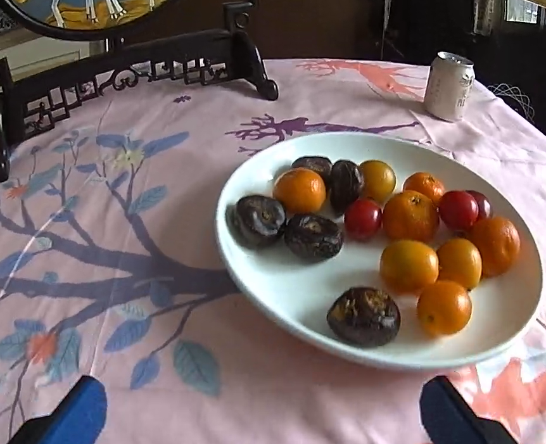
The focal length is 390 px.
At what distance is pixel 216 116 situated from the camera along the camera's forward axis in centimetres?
47.8

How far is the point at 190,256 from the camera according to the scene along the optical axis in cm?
29.1

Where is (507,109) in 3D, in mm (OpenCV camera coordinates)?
(395, -200, 556)

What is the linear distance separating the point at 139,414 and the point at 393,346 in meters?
0.159

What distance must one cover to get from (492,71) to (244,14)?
101.1cm

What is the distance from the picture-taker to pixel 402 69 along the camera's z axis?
2.228ft

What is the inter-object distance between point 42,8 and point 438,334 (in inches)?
20.97

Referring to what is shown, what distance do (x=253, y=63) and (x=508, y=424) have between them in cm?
52.0

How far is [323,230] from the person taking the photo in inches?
10.86

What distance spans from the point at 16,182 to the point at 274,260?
1.080ft

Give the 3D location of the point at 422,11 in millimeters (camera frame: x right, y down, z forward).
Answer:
(465, -669, 1028)

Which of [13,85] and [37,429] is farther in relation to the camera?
[13,85]

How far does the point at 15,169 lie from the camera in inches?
16.21

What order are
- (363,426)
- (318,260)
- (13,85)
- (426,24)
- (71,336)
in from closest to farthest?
(363,426) → (71,336) → (318,260) → (13,85) → (426,24)

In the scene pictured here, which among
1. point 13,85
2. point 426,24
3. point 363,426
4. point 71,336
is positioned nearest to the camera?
point 363,426

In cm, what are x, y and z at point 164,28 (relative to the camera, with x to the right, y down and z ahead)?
(-33.1, -61.7, 108.4)

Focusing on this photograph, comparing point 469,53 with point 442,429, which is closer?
point 442,429

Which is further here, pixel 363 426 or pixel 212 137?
pixel 212 137

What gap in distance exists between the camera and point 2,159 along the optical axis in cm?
39.2

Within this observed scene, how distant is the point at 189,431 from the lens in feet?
0.618

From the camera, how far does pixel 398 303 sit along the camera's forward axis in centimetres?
25.3

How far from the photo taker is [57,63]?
1067mm

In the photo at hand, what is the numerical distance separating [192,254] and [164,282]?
33mm
